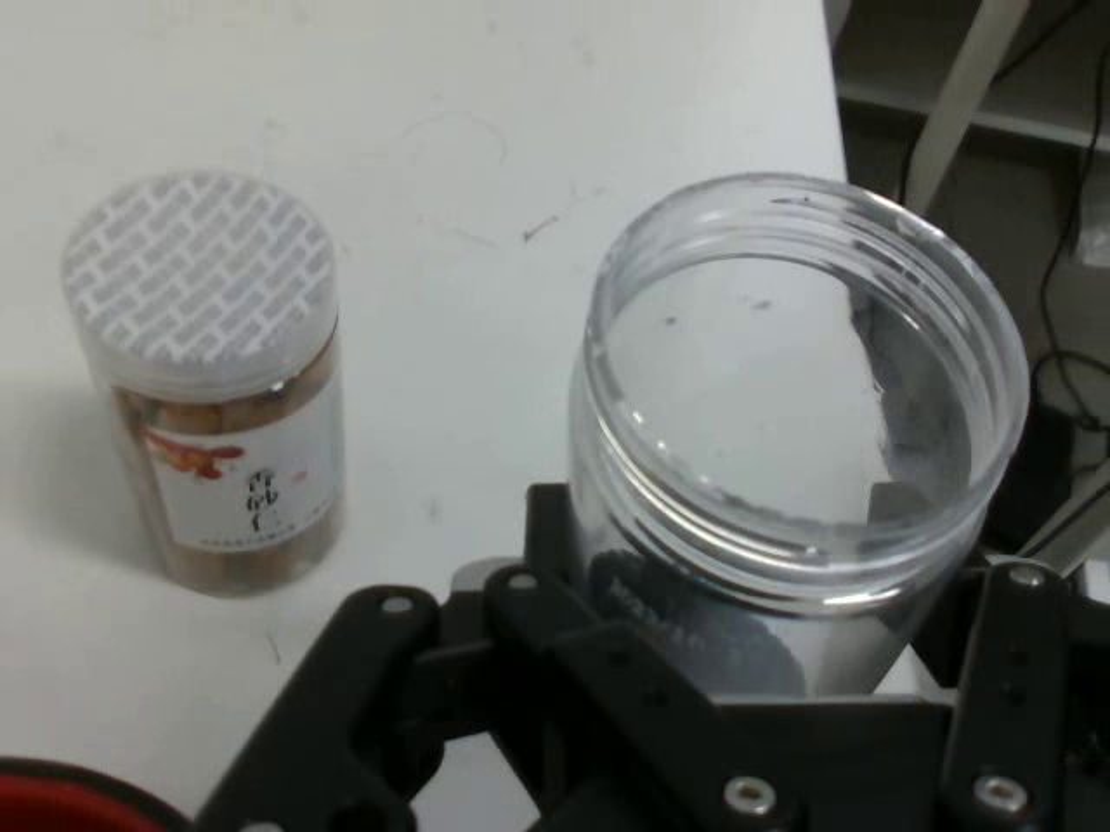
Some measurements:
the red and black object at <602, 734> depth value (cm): 10.7
